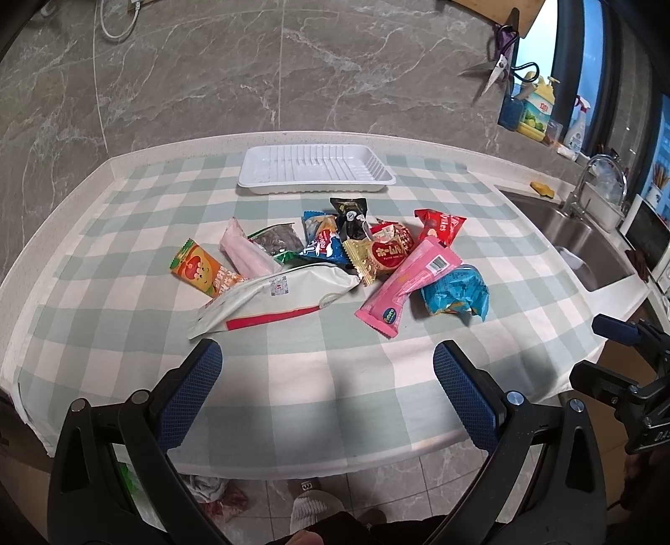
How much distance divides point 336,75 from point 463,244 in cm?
44.1

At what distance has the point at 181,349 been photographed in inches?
8.42

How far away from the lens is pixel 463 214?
43.9 cm

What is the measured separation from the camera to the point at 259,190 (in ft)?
1.37

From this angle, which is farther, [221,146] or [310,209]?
[221,146]

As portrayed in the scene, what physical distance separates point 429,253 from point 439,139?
1.682 feet

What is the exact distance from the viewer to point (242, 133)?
0.52m

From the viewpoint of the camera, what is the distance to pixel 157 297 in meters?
0.25

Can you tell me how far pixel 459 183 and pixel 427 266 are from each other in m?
0.43

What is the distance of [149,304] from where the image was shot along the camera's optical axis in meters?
0.24

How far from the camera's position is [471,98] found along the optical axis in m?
0.50

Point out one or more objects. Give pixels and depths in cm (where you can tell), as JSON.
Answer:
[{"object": "faucet", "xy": [575, 197]}, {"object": "red bag", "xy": [442, 224], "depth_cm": 30.9}, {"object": "empty white tray", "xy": [316, 170], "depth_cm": 51.1}, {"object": "pink packet", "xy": [413, 277], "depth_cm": 24.7}, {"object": "orange packet", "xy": [201, 268], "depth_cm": 25.7}, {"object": "crumpled blue bag", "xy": [457, 294], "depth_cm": 24.8}]

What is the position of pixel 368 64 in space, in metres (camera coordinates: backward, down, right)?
(-0.440, -0.455, 0.093)

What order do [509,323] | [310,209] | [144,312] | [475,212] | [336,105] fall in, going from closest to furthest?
[144,312]
[509,323]
[310,209]
[475,212]
[336,105]

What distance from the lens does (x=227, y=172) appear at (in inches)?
19.01

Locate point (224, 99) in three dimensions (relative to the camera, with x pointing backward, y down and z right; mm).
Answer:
(-453, -376, -227)

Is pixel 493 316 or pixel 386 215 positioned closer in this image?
pixel 493 316

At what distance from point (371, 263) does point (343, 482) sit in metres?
0.93
